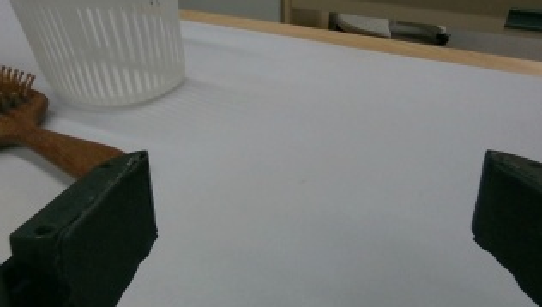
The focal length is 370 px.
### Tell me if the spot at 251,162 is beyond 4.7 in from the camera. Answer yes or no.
yes

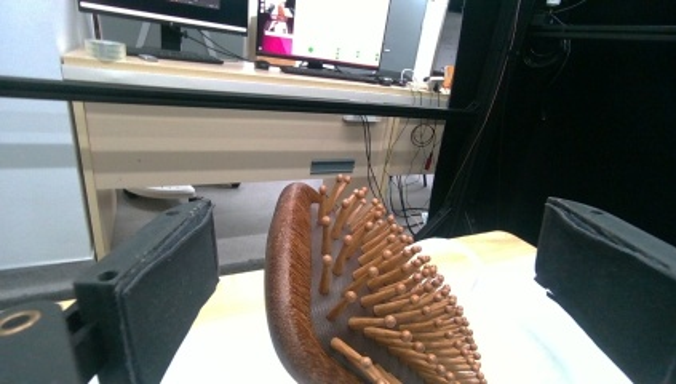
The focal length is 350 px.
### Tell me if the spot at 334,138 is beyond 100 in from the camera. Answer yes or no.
no

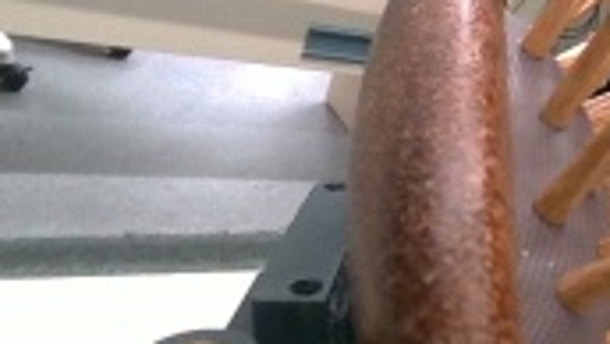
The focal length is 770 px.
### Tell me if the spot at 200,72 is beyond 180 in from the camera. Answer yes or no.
no

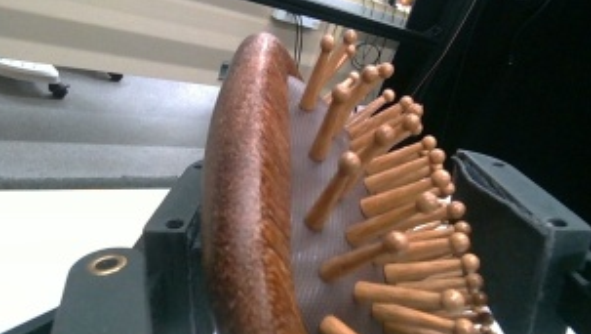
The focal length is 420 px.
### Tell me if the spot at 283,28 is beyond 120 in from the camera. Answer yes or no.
no

